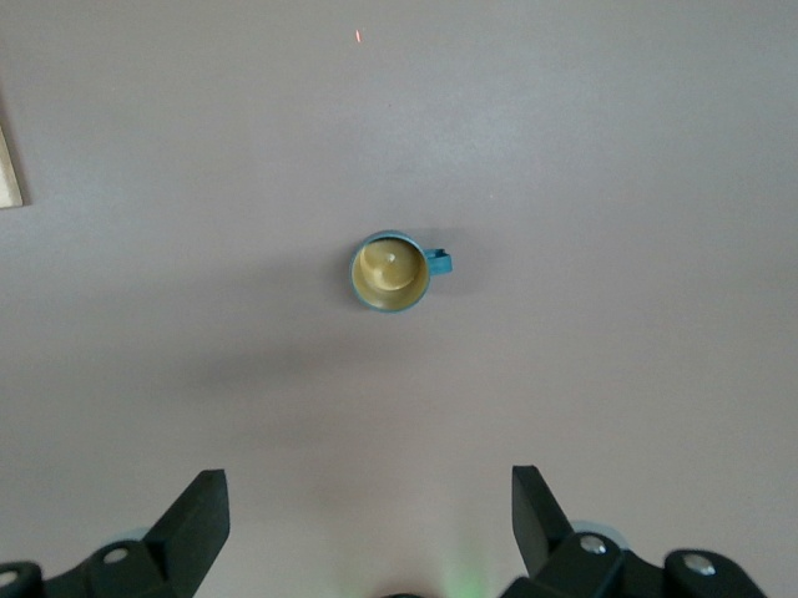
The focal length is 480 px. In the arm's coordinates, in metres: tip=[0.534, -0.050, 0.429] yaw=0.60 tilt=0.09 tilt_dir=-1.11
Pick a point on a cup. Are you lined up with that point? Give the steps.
Cup: at (392, 270)
Going straight down, the gripper lands at: (394, 277)
Error right in the image ≈ -0.002 m
Error up in the image ≈ 0.008 m
Image right, in the arm's axes = (cos(yaw), sin(yaw)) = (cos(0.60), sin(0.60)) = (0.825, 0.565)
Image up, in the arm's axes = (-sin(yaw), cos(yaw)) = (-0.565, 0.825)
Move = error right * image right + error up * image up = -0.002 * (0.825, 0.565) + 0.008 * (-0.565, 0.825) = (-0.006, 0.005) m
Target = tip + move = (0.534, -0.050) + (-0.006, 0.005) = (0.528, -0.045) m
Distance to move = sqrt((-0.006)^2 + 0.005^2) = 0.008 m
Lined up (within 0.02 m)? 0.008 < 0.02, so yes
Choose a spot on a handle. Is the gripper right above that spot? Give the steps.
Handle: at (439, 261)
Going straight down, the gripper lands at: (394, 277)
Error right in the image ≈ 0.049 m
Error up in the image ≈ 0.029 m
Image right, in the arm's axes = (cos(yaw), sin(yaw)) = (cos(0.60), sin(0.60)) = (0.825, 0.565)
Image up, in the arm's axes = (-sin(yaw), cos(yaw)) = (-0.565, 0.825)
Move = error right * image right + error up * image up = 0.049 * (0.825, 0.565) + 0.029 * (-0.565, 0.825) = (0.024, 0.052) m
Target = tip + move = (0.534, -0.050) + (0.024, 0.052) = (0.558, 0.002) m
Distance to move = sqrt(0.024^2 + 0.052^2) = 0.057 m
Lined up (within 0.02 m)? 0.057 >= 0.02, so no
